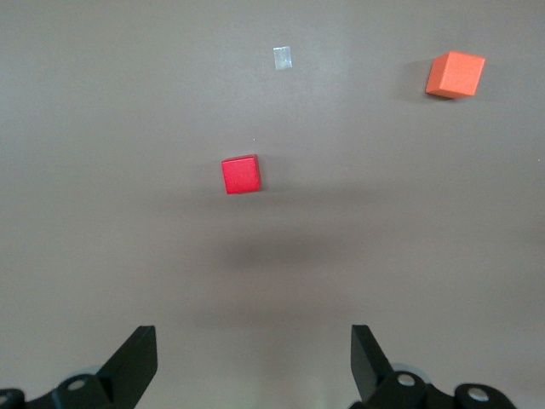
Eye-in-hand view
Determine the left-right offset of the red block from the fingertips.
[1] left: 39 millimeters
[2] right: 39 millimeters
1
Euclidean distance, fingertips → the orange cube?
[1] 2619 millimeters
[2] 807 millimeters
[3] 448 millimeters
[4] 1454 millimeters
3
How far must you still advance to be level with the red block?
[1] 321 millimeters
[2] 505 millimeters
1
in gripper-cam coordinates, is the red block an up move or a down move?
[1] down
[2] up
2
